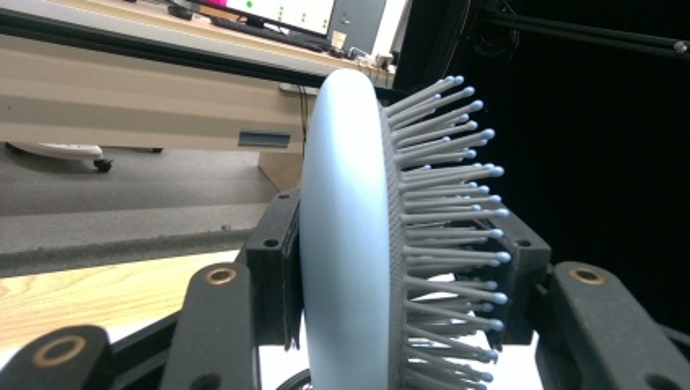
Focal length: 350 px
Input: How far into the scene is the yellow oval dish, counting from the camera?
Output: not in this picture
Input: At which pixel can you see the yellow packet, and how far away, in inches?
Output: yellow packet not visible
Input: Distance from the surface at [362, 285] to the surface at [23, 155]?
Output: 77.4 inches
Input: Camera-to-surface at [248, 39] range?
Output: 46.7 inches
